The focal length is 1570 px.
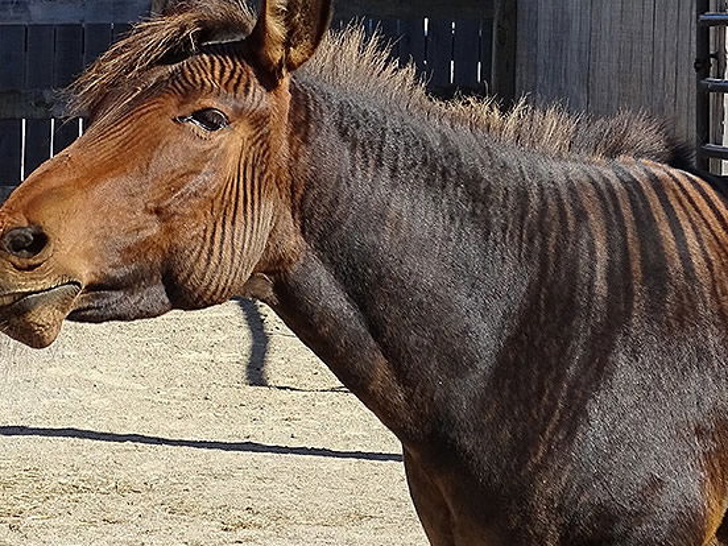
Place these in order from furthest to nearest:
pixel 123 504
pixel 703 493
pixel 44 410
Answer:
pixel 44 410 → pixel 123 504 → pixel 703 493

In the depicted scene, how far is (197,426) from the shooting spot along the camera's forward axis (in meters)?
7.38

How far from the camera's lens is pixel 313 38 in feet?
9.18

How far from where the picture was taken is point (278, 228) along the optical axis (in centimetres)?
282

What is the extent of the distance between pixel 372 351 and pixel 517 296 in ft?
0.93

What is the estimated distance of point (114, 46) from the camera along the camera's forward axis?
117 inches

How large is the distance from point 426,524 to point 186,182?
2.58 feet

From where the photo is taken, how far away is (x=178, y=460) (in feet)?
22.2

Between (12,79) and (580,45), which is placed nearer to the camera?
(580,45)

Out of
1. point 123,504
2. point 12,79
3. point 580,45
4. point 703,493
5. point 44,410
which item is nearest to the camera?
point 703,493

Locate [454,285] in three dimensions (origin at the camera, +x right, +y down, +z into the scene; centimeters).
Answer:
(16, 2, 286)

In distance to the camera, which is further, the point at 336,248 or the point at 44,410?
the point at 44,410

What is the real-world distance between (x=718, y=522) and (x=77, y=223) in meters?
1.23

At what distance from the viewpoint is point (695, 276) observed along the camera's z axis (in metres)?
2.90

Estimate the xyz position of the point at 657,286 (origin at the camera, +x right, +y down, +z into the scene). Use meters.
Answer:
(0.53, 0.02, 2.87)

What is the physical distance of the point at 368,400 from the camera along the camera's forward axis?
2.88 meters

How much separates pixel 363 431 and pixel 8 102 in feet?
17.0

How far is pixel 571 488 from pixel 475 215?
21.5 inches

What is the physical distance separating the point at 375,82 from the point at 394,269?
1.30 ft

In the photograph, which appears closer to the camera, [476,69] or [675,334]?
[675,334]

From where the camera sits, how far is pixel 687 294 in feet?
9.42

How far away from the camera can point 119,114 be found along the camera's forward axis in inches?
110

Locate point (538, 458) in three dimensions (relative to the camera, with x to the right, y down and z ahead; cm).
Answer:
(30, 32, 272)
